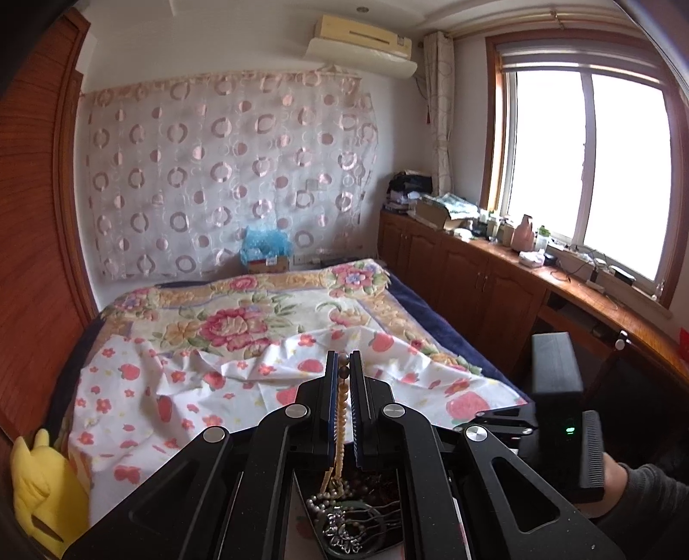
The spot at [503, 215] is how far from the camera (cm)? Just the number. 166
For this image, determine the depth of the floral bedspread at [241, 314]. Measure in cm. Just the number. 104
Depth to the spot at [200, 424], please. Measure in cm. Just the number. 52
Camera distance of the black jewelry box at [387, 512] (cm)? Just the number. 21
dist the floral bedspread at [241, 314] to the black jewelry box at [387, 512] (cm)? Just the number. 97
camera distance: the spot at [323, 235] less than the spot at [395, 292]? nope
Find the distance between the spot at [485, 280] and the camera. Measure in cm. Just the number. 136
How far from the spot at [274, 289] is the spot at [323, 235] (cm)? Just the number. 96
